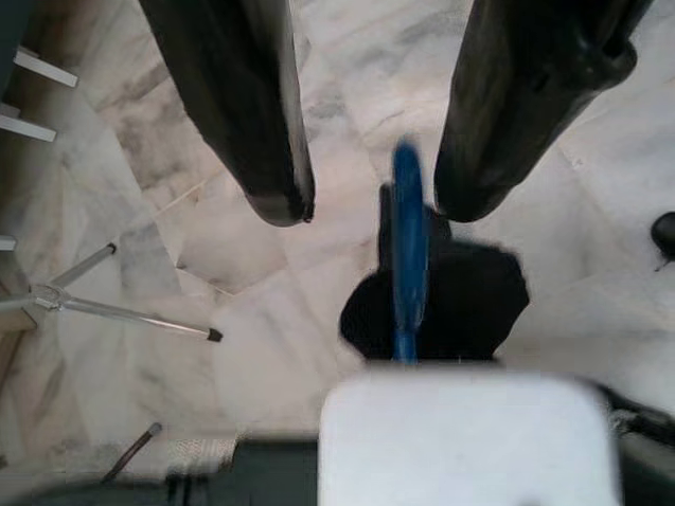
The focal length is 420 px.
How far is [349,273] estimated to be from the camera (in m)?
0.799

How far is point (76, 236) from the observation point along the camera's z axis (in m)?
1.085

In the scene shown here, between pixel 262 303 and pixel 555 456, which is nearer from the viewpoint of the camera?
pixel 555 456

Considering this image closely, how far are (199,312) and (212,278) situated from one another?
8.3cm

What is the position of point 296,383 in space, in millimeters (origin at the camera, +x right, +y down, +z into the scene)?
(-83, 263, 836)

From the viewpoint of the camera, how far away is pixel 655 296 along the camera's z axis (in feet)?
1.961

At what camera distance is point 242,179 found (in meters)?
0.076

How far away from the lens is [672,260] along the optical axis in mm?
592

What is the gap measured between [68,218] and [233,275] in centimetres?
54.8

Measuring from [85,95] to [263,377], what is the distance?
0.870 metres

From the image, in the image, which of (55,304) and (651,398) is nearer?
(651,398)

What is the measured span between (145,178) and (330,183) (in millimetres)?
483

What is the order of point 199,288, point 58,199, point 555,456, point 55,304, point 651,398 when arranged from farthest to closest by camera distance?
1. point 58,199
2. point 199,288
3. point 55,304
4. point 651,398
5. point 555,456

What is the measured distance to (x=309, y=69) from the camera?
0.845m

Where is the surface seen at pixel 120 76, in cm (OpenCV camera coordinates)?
(-54.3, -44.0, 104.3)

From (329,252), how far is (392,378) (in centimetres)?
75.2

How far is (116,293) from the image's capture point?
102.5 centimetres

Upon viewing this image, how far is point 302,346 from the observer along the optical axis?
2.728 ft

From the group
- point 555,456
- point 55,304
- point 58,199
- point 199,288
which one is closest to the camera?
point 555,456

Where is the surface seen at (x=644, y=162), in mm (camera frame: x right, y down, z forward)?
(451, -133, 612)

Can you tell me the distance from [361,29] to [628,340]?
0.705 m

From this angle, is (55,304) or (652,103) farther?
(55,304)

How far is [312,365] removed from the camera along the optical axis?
824 mm
